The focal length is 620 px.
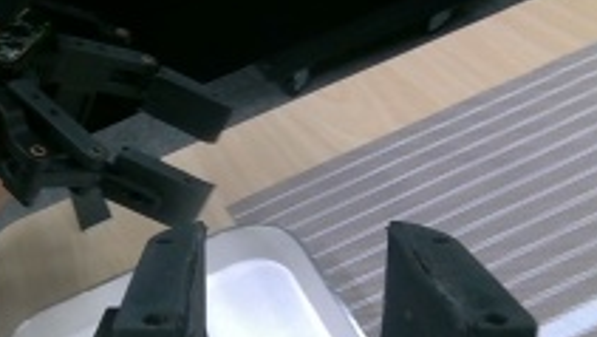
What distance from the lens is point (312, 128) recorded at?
400mm

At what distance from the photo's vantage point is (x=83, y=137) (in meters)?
0.227

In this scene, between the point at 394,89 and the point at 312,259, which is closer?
the point at 312,259

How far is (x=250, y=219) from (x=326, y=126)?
3.48 inches

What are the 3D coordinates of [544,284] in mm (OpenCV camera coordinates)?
(111, 53, 285)

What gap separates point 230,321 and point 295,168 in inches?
4.57

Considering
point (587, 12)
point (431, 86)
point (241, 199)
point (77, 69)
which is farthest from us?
point (587, 12)

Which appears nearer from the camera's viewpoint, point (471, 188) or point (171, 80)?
point (171, 80)

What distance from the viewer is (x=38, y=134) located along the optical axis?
0.738ft

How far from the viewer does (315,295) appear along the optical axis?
0.286 m

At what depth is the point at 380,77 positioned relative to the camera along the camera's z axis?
0.430 metres

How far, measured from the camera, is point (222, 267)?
0.310 m

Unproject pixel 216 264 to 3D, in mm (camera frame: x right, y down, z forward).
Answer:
(-42, 49, 310)

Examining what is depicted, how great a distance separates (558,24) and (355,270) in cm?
24.6

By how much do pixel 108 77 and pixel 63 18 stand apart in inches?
1.29

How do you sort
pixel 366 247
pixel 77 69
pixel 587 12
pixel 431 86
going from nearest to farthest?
1. pixel 77 69
2. pixel 366 247
3. pixel 431 86
4. pixel 587 12

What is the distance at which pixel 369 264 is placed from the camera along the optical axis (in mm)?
309

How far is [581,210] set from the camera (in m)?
0.315

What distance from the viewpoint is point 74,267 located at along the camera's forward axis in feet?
1.114

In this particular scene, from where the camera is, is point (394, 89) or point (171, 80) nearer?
point (171, 80)

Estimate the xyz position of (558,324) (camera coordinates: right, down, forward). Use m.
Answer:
(0.111, 0.067, 0.268)

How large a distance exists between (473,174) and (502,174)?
0.047 feet

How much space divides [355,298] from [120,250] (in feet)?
0.459
